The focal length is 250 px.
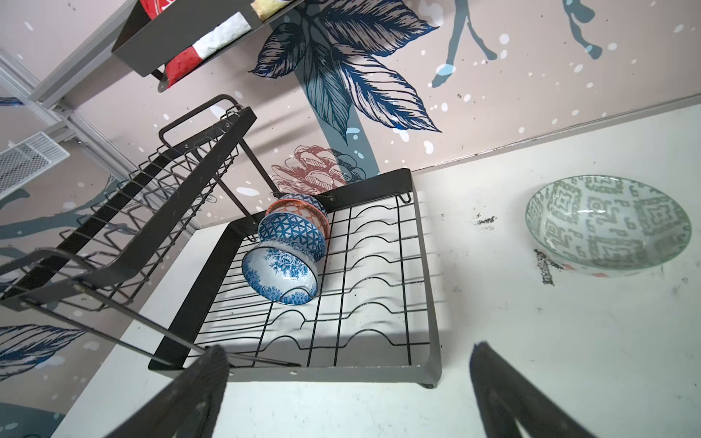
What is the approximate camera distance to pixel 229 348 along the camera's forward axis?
0.41 metres

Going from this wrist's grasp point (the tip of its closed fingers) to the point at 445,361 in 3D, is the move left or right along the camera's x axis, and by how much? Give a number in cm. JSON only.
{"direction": "right", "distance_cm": 10.7}

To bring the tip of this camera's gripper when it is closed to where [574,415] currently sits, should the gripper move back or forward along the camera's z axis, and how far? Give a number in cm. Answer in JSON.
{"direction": "forward", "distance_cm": 11.5}

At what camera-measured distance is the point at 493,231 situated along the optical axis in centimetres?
34.9

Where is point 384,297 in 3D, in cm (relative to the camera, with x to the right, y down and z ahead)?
(5.0, 11.0, 35.1)

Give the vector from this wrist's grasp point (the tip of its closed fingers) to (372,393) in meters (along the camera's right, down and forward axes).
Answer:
(0.028, 0.141, 0.187)

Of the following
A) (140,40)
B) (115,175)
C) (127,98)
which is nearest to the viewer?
(140,40)

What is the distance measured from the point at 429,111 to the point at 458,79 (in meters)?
0.07

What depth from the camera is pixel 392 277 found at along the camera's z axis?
0.36 meters

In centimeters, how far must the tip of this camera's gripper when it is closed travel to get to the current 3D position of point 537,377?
24.7

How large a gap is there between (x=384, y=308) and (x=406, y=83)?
36.0 cm

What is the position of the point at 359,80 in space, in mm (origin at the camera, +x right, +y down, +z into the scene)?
(19, -231, 451)

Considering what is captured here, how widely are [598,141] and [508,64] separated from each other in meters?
0.17

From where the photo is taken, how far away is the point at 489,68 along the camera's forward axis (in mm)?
405

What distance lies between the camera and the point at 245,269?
37.1 centimetres

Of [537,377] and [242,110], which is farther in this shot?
[242,110]

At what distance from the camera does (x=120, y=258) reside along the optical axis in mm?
179

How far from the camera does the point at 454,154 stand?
1.660ft

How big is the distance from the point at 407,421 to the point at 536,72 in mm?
501

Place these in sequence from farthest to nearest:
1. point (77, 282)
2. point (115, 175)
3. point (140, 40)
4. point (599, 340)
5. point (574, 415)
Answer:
point (115, 175), point (140, 40), point (599, 340), point (574, 415), point (77, 282)

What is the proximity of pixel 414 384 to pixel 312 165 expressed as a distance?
454mm

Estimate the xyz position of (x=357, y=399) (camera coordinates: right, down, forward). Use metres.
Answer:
(0.010, 0.198, 0.284)

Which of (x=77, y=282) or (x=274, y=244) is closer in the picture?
(x=77, y=282)

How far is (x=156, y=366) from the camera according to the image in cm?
35.5

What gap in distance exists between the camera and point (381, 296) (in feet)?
1.16

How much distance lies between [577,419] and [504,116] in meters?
0.42

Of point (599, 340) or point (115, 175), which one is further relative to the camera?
point (115, 175)
